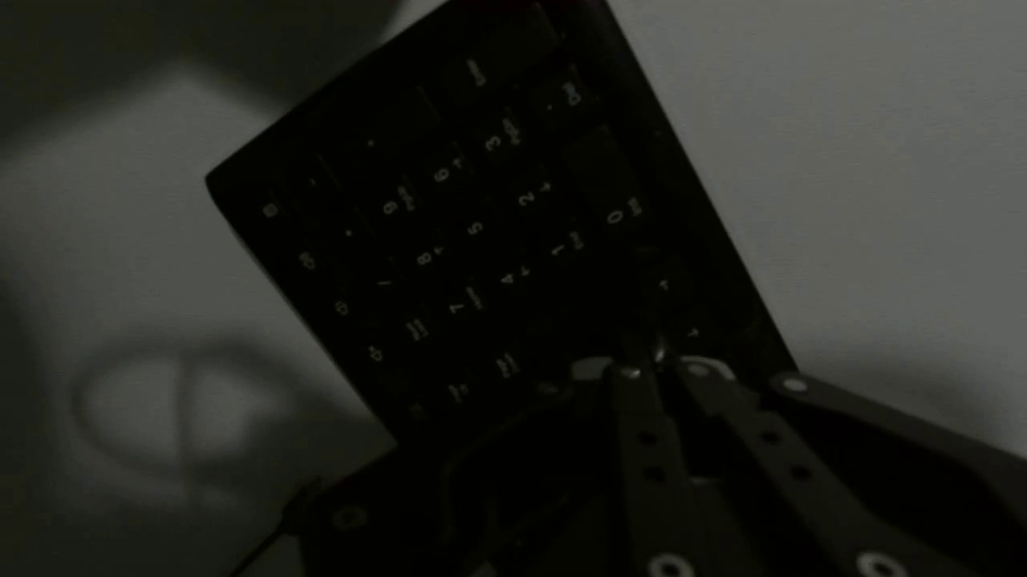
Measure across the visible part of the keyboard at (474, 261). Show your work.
Real size ~ 13.4 cm
Endpoints: (320, 342), (684, 152)
Apparent size = sqrt((684 - 320)**2 + (342 - 152)**2) = 411 px
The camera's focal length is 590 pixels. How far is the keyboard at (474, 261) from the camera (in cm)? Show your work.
Distance from the camera = focal length * real size / apparent size = 590 * 13.4 / 411 = 19.2 cm
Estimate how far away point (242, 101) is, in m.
0.204
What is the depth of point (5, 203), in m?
0.238
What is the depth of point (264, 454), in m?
0.269
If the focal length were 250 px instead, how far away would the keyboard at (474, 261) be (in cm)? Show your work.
Distance from the camera = focal length * real size / apparent size = 250 * 13.4 / 411 = 8.2 cm
